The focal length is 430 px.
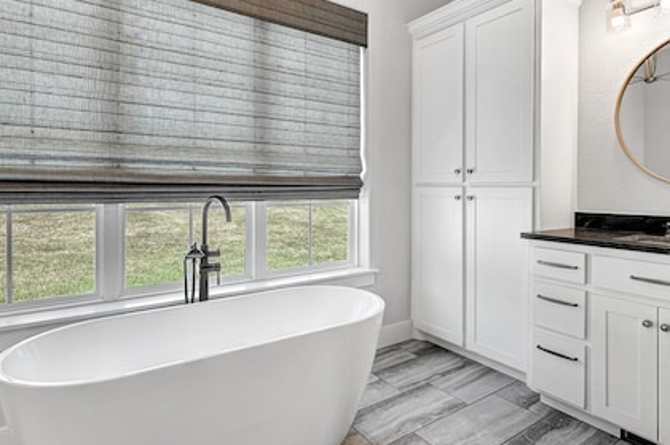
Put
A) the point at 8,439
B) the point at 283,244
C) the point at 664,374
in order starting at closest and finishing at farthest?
the point at 664,374 → the point at 8,439 → the point at 283,244

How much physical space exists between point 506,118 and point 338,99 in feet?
3.52

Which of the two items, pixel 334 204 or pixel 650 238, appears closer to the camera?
pixel 650 238

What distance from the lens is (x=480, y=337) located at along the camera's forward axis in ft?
8.75

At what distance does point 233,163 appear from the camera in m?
2.43

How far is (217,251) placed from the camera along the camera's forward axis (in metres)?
2.23

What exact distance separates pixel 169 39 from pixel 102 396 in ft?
5.54

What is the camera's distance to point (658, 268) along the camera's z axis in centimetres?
168

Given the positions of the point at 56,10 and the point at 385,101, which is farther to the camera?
the point at 385,101

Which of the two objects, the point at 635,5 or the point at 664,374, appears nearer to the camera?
the point at 664,374

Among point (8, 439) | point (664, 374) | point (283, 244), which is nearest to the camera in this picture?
point (664, 374)

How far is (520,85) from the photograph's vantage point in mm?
2293

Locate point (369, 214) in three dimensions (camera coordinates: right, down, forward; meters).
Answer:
(0.25, -0.06, 2.97)

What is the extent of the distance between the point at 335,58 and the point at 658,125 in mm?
1914

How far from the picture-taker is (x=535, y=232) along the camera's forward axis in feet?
7.44

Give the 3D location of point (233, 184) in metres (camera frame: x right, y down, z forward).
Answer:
(-0.55, -0.22, 2.41)

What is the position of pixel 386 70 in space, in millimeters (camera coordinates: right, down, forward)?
(376, -1084, 2960)

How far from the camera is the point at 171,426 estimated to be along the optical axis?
147 cm

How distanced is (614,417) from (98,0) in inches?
119

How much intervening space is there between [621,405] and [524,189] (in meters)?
1.12

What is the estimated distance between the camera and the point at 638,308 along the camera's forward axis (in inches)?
69.0

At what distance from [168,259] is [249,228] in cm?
47

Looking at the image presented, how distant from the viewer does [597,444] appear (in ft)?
6.24
